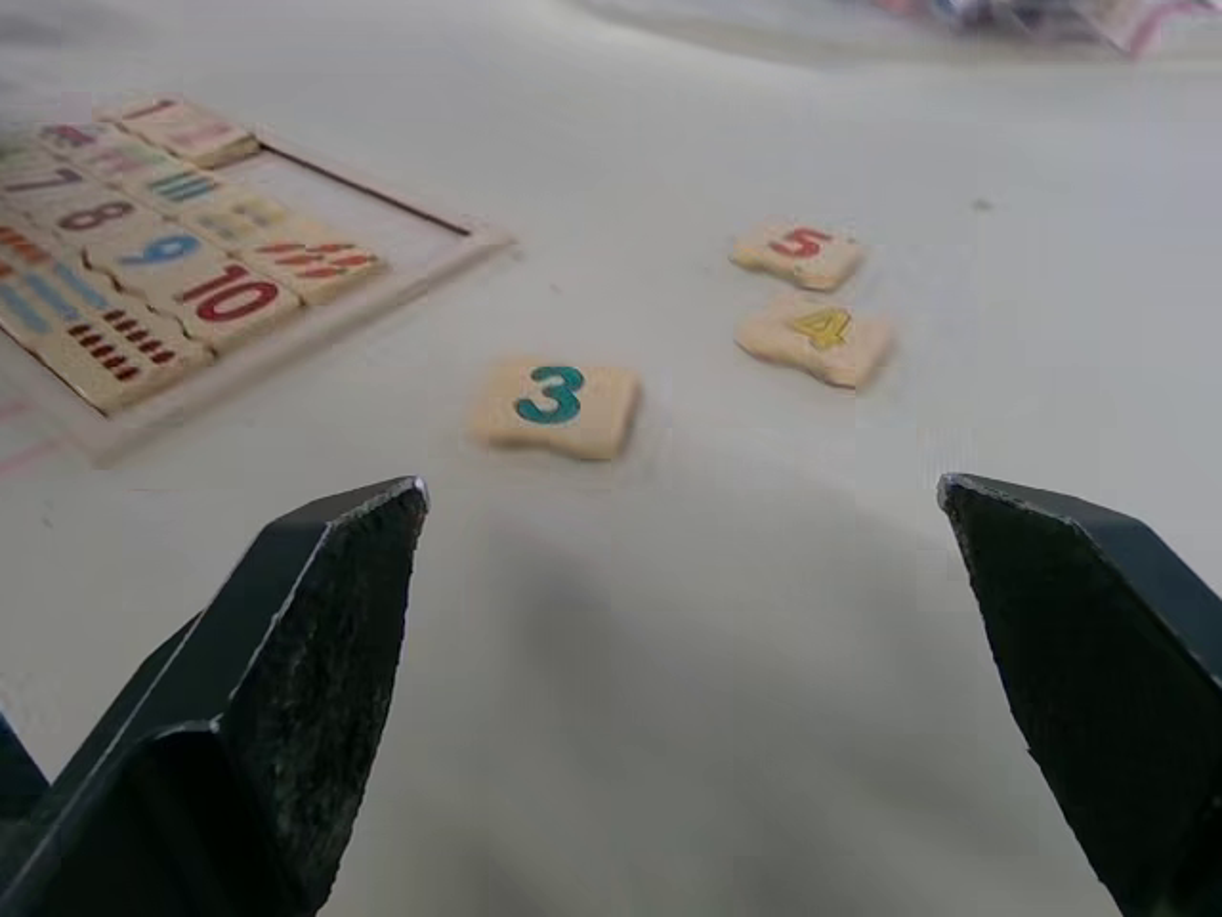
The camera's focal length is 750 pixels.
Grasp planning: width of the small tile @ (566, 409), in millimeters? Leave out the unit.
36
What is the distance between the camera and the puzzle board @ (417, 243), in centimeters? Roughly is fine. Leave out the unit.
23
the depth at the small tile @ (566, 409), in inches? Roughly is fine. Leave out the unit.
7
